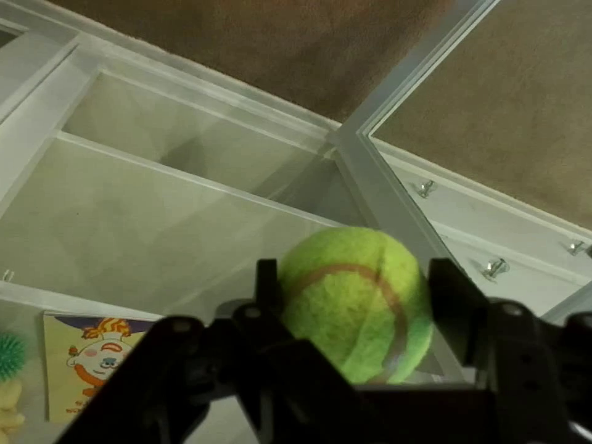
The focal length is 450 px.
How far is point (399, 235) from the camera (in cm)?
63.5
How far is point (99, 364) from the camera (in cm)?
39.8
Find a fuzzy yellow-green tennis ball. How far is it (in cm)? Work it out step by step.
Position in the image: (351, 279)
Endpoints: (295, 246), (424, 353)
Span in the image = sqrt((424 - 295)^2 + (353 - 246)^2) = 168 px
Real span ≈ 5.7 cm
Depth = focal length * real span / span in the image = 450 * 5.7 / 168 = 15.3 cm
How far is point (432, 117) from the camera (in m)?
1.03
